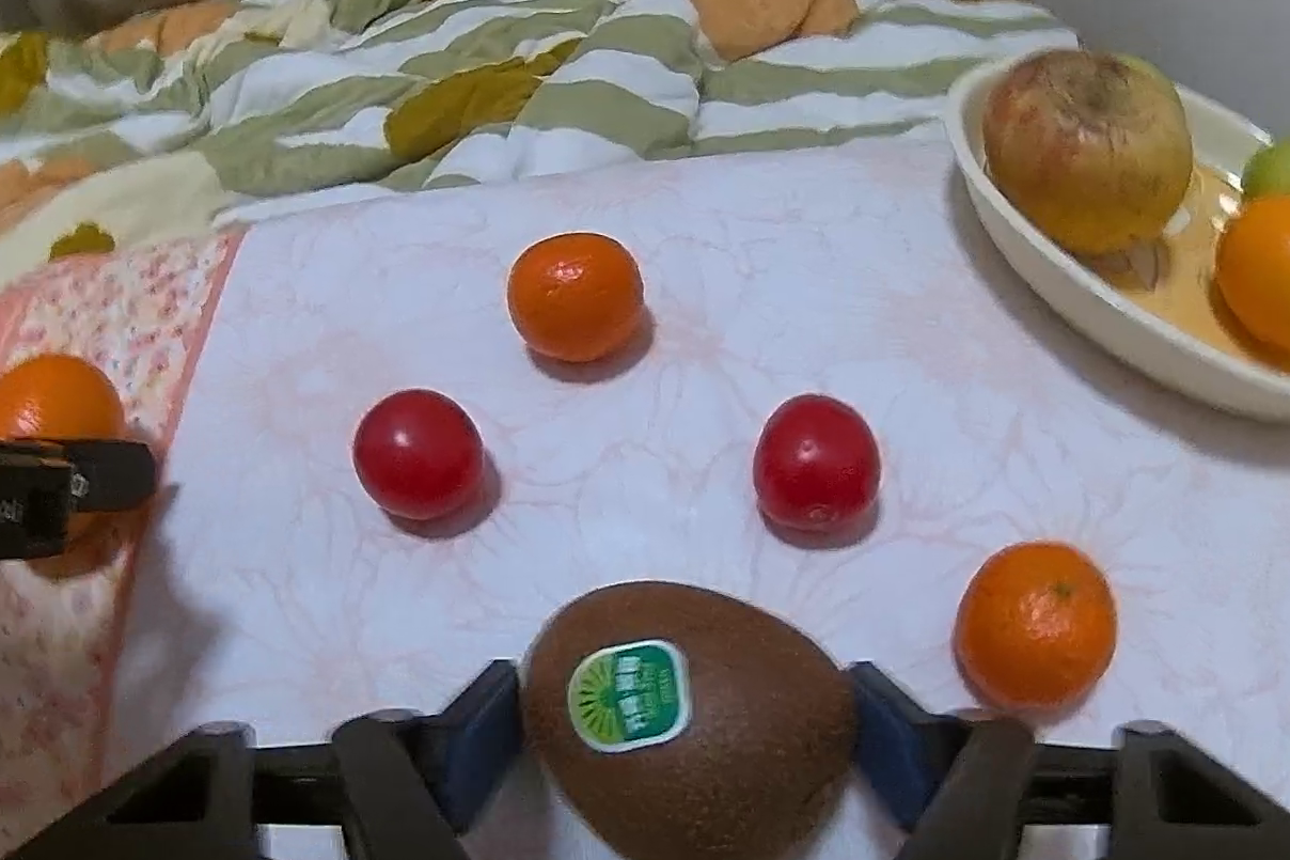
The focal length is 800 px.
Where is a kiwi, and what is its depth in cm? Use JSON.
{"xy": [705, 749], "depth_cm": 11.1}
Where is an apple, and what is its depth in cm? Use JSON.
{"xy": [1084, 137], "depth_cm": 20.2}
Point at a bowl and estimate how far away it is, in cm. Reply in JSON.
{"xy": [1167, 354], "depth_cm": 18.8}
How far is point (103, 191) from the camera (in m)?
0.554
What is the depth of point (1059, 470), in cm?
20.0
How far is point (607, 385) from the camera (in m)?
0.218
